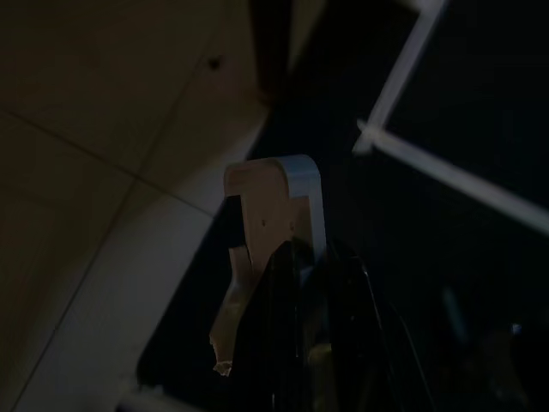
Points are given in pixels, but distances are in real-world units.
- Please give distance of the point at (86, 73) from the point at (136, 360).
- 667mm
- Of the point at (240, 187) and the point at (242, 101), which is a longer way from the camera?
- the point at (242, 101)
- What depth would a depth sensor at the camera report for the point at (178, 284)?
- 698mm
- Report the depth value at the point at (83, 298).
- 725mm
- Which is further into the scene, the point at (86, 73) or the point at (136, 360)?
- the point at (86, 73)
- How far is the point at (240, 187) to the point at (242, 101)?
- 687mm
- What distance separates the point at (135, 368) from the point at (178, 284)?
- 169mm
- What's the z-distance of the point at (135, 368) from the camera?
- 652mm
